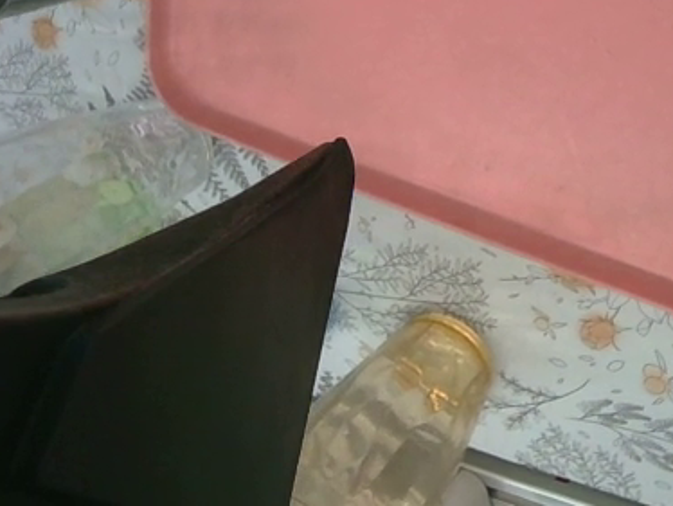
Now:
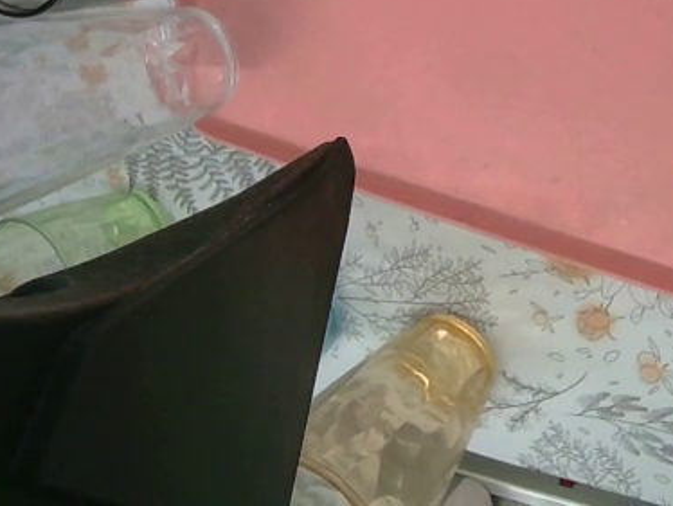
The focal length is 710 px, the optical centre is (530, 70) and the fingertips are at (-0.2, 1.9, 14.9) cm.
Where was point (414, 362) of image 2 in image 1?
[413, 368]
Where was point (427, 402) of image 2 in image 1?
[427, 405]
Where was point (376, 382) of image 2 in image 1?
[376, 388]
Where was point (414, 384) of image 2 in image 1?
[413, 388]
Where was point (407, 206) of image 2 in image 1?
[403, 207]
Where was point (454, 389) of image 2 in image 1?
[454, 393]
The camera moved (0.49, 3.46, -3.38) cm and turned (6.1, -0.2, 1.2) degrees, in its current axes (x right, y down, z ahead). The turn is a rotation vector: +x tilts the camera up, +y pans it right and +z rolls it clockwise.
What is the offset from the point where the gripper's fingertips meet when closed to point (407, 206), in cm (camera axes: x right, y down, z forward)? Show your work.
Match in image 1: (403, 207)
Lens distortion: small
Without the rotation = (403, 207) rotated by (-6.1, 0.2, -1.2) degrees = (406, 290)
Parallax in y = 290 − 206 = 84 px
Pixels from centre = 290 − 70 = 220 px
Depth = (focal length × move down − pixels from centre × move ahead) ÷ parallax = (710 × 3.46 − 220 × (-3.38)) ÷ 84 = (2456.6 − (-743.6)) ÷ 84 = 3200.2 ÷ 84 = 38.1 cm
Right of the camera = (x − centre x) × depth ÷ focal length = (407 − 530) × 38.1 ÷ 710 = -6.6 cm
Down from the camera = (y − centre y) × depth ÷ focal length = (206 − 70) × 38.1 ÷ 710 = 7.3 cm
Offset = (right, down, depth) − fingertips = (-6.6, 7.3, 38.1) − (-0.2, 1.9, 14.9) = (-6.4, 5.4, 23.2) cm
Between the fingers? no
